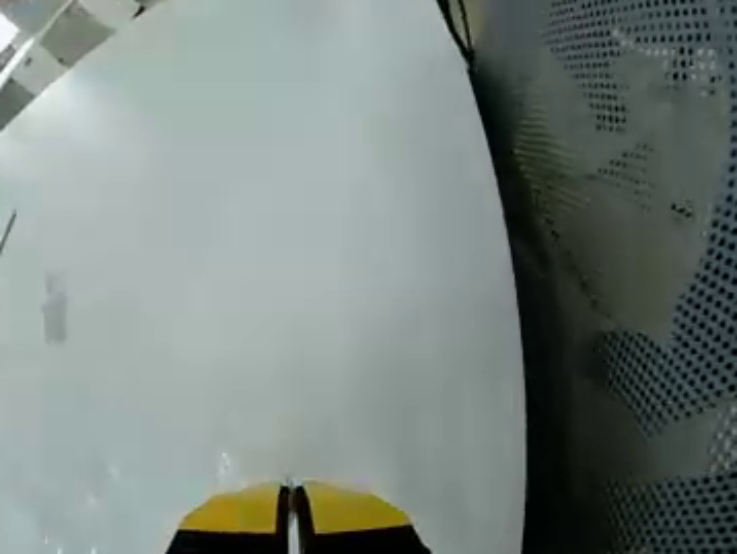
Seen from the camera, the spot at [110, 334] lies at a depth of 258 mm.
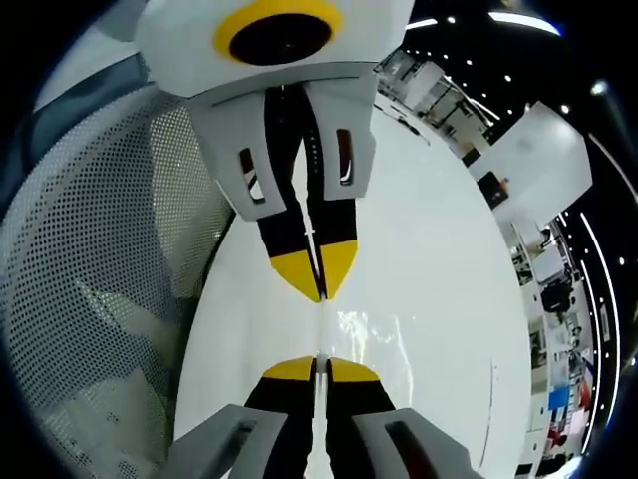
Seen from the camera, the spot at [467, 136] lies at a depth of 3079 mm.
